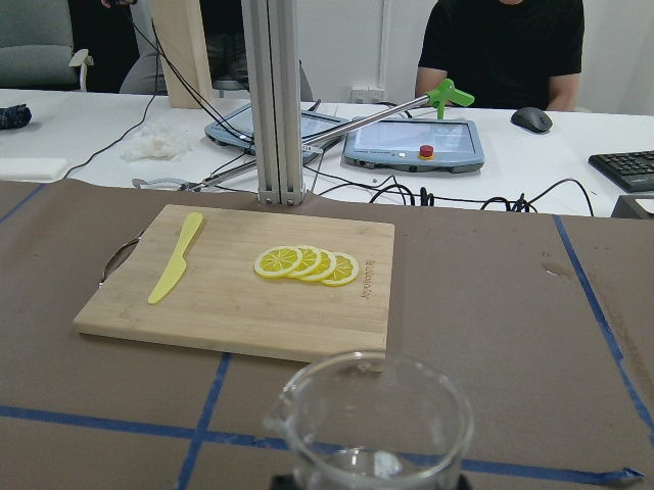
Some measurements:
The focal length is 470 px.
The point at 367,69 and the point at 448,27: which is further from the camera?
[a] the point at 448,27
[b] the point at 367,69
[b] the point at 367,69
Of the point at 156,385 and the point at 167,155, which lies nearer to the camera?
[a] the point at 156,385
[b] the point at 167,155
[a] the point at 156,385
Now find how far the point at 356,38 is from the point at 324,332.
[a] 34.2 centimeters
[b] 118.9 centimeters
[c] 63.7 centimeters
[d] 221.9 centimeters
[d] 221.9 centimeters
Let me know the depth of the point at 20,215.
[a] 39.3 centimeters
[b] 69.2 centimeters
[b] 69.2 centimeters
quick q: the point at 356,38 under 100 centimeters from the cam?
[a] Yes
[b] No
[b] No
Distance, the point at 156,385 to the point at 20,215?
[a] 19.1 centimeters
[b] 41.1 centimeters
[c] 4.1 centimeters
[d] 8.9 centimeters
[b] 41.1 centimeters
